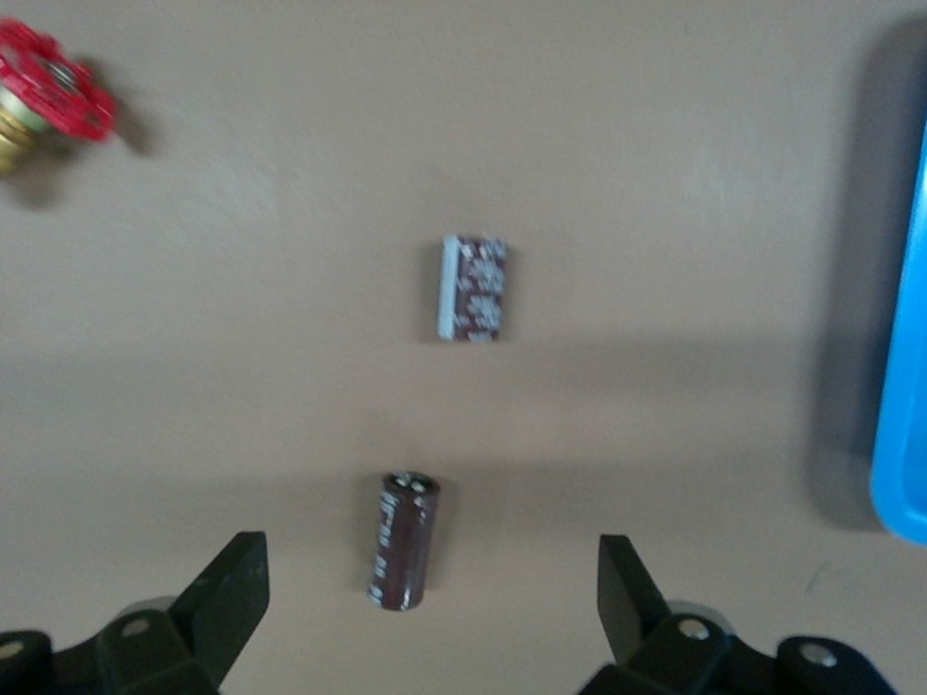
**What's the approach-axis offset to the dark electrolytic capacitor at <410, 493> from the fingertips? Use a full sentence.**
The forward distance from the fingertips along the tool axis to the dark electrolytic capacitor at <410, 493> is 10.2 centimetres.

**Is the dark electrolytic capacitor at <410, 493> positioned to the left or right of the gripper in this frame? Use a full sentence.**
The dark electrolytic capacitor at <410, 493> is positioned to the gripper's left.

